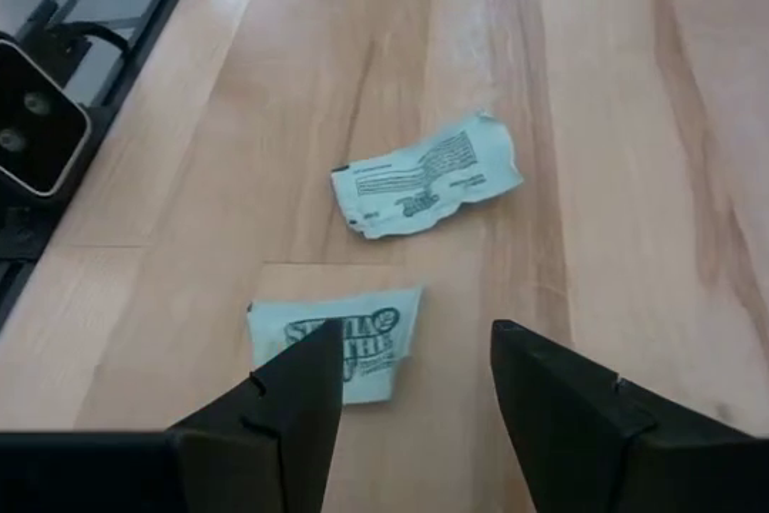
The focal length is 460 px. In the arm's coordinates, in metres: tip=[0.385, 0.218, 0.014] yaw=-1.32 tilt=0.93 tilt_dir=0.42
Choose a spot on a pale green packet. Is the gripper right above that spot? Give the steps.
Pale green packet: pixel (376, 314)
Going straight down, the gripper lands at: (424, 364)
Error right in the image ≈ -0.013 m
Error up in the image ≈ 0.015 m
Image right, in the arm's axes = (cos(yaw), sin(yaw)) = (cos(-1.32), sin(-1.32)) = (0.248, -0.969)
Image up, in the arm's axes = (-sin(yaw), cos(yaw)) = (0.969, 0.248)
Move = error right × image right + error up × image up = -0.013 × (0.248, -0.969) + 0.015 × (0.969, 0.248) = (0.011, 0.016) m
New position = tip + move = (0.385, 0.218) + (0.011, 0.016) = (0.396, 0.234) m
Length of the move = √(0.011² + 0.016²) = 0.019 m
Lined up (within 0.02 m)? 0.019 < 0.02, so yes
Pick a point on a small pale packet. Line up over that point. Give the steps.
Small pale packet: pixel (402, 190)
Going straight down, the gripper lands at: (424, 364)
Error right in the image ≈ -0.004 m
Error up in the image ≈ 0.058 m
Image right, in the arm's axes = (cos(yaw), sin(yaw)) = (cos(-1.32), sin(-1.32)) = (0.248, -0.969)
Image up, in the arm's axes = (-sin(yaw), cos(yaw)) = (0.969, 0.248)
Move = error right × image right + error up × image up = -0.004 × (0.248, -0.969) + 0.058 × (0.969, 0.248) = (0.055, 0.018) m
New position = tip + move = (0.385, 0.218) + (0.055, 0.018) = (0.440, 0.236) m
Length of the move = √(0.055² + 0.018²) = 0.058 m
Lined up before the move (within 0.02 m)? 0.058 ≥ 0.02, so no
